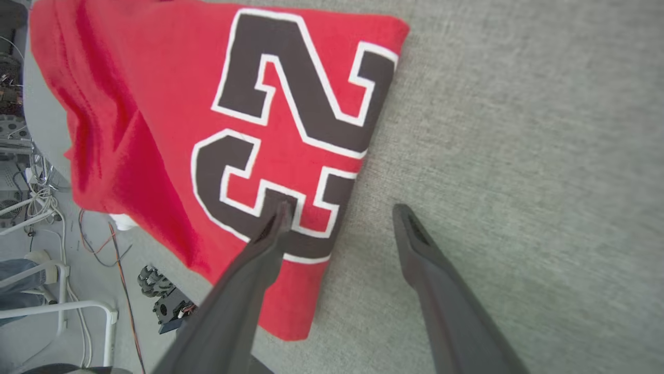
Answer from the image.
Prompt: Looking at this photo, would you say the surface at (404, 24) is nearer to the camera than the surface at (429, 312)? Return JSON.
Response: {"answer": false}

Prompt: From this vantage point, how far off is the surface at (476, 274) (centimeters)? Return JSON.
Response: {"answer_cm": 9.6}

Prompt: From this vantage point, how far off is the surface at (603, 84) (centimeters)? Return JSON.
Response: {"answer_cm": 7.4}

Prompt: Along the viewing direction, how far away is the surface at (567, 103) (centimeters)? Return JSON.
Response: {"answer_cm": 7.8}

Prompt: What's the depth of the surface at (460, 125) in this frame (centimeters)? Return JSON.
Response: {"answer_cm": 9.3}

